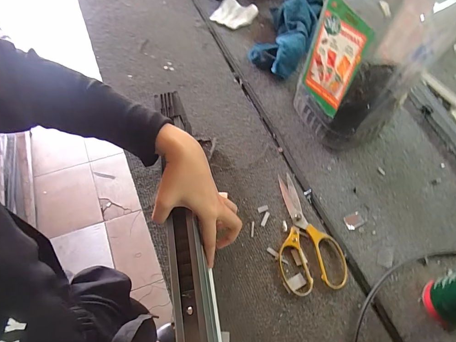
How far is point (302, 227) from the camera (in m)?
0.43
